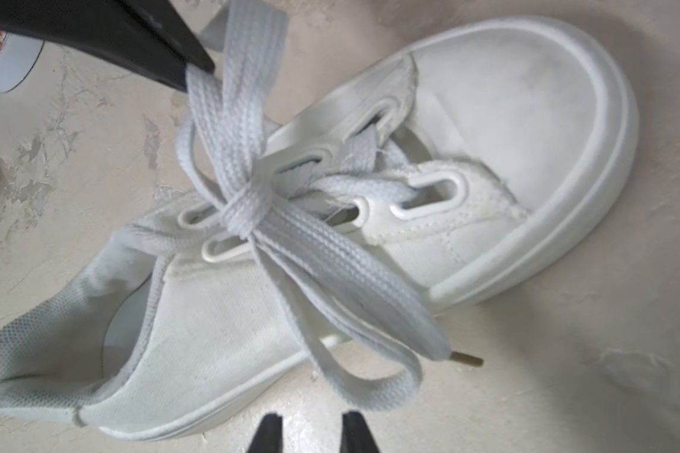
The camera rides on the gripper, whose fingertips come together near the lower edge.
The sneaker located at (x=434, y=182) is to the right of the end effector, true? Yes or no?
Yes.
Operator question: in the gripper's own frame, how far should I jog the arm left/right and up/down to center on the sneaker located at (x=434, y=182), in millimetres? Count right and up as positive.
(40, 38)
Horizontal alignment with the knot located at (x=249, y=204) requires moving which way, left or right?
left
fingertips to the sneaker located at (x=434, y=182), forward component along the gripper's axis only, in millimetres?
55
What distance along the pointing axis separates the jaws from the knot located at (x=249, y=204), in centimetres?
4.5
